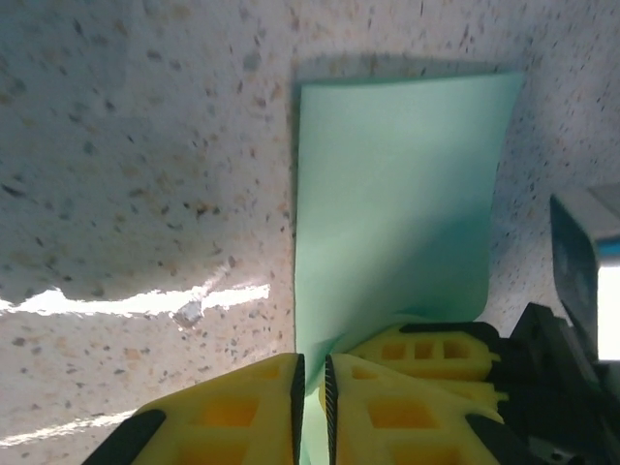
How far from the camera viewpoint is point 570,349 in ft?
0.449

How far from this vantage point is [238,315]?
4.73 inches

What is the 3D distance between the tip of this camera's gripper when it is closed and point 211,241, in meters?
0.044

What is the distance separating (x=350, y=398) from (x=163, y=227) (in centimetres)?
6.1

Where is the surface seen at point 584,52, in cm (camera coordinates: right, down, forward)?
(11.8, -7.7, 16.0)

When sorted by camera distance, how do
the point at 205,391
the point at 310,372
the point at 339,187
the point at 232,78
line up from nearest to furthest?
1. the point at 205,391
2. the point at 232,78
3. the point at 339,187
4. the point at 310,372

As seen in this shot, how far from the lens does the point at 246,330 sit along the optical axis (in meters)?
0.125

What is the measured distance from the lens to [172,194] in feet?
0.307

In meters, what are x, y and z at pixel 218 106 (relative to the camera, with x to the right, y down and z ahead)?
(-0.022, -0.030, 0.091)

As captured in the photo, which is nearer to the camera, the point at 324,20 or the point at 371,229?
the point at 324,20

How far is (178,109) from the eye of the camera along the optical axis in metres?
0.086

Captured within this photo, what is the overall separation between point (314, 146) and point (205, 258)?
0.145 ft

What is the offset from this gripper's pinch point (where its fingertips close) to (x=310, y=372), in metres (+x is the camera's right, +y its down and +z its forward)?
(-0.001, 0.021, 0.054)

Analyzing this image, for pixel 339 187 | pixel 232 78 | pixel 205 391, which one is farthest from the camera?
pixel 339 187

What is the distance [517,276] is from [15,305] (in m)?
0.227

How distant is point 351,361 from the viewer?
3.24 inches

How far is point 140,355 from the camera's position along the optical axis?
0.352ft

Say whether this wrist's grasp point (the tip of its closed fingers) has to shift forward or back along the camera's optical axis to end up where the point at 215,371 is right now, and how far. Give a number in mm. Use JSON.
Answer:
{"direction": "forward", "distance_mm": 32}

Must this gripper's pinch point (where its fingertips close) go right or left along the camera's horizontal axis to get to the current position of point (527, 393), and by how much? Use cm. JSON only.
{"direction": "right", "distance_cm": 6.9}

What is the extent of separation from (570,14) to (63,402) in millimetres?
216

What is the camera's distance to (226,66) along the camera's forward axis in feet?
0.288

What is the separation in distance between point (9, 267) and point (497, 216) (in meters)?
0.182

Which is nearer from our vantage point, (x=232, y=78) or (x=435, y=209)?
(x=232, y=78)

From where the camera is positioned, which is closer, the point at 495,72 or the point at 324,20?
the point at 324,20

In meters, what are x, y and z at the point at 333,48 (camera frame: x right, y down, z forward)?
(0.006, -0.049, 0.100)

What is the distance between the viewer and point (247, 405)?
0.070 metres

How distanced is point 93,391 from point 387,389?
84mm
